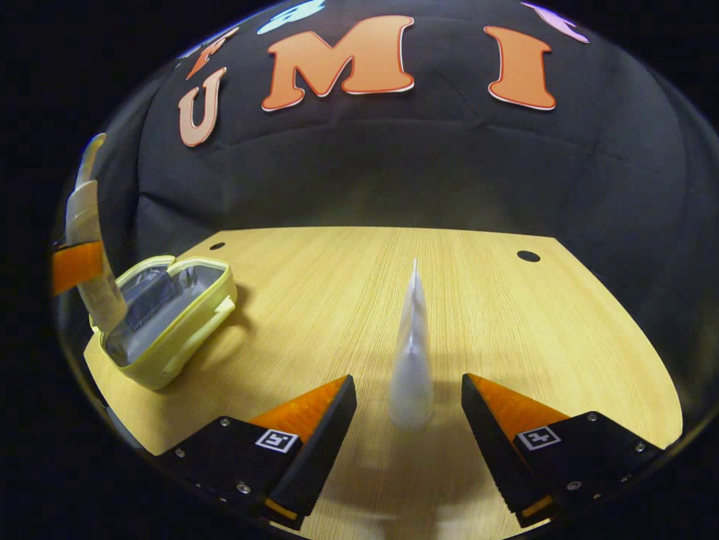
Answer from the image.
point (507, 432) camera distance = 6 centimeters.
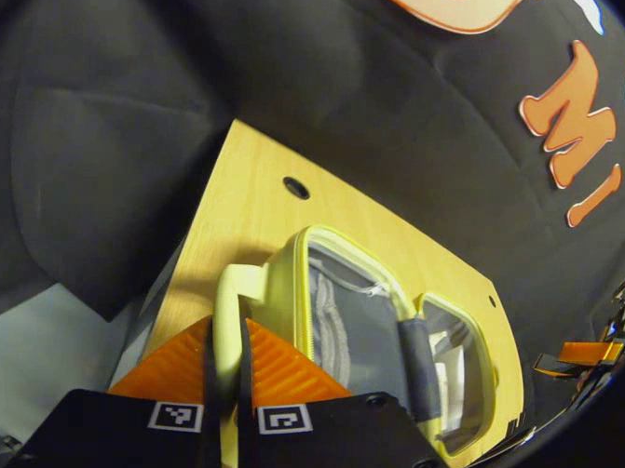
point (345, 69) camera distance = 45 centimeters.
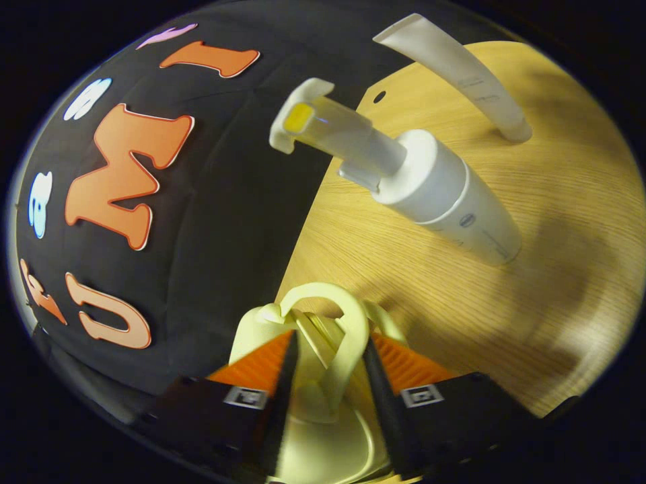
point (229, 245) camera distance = 59 centimeters.
